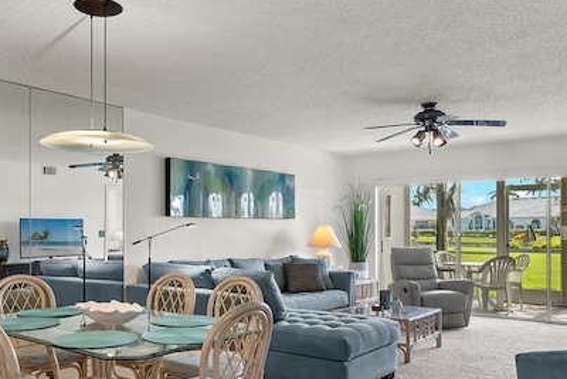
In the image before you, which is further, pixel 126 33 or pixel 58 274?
pixel 58 274

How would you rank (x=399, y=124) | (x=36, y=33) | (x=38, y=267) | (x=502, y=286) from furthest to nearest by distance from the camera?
1. (x=502, y=286)
2. (x=399, y=124)
3. (x=38, y=267)
4. (x=36, y=33)

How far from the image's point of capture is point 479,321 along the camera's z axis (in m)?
7.21

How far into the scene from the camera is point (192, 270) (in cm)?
509

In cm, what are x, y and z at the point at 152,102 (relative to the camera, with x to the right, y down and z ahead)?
(-129, -84, 534)

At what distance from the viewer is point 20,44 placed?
3611 millimetres

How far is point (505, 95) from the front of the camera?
5.17m

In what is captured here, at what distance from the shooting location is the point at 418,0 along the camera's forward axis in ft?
9.91

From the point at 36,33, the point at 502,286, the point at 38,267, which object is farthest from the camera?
the point at 502,286

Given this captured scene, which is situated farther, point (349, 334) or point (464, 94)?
point (464, 94)

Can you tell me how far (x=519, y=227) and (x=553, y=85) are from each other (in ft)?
11.2

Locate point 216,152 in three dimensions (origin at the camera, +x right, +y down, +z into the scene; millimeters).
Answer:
(-843, -450, 6747)

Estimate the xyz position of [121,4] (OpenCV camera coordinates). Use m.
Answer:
(-0.89, -1.00, 2.99)

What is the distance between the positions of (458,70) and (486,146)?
3.94 metres

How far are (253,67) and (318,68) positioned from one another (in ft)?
1.65

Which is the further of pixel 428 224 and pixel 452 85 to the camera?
pixel 428 224

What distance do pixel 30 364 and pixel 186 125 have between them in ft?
12.5

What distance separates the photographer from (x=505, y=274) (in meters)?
7.78

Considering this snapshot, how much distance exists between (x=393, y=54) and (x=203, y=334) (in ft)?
7.96

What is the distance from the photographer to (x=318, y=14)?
10.5 ft

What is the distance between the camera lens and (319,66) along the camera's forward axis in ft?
13.8

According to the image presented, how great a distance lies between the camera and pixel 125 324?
2923 millimetres

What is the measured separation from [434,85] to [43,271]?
3805 millimetres
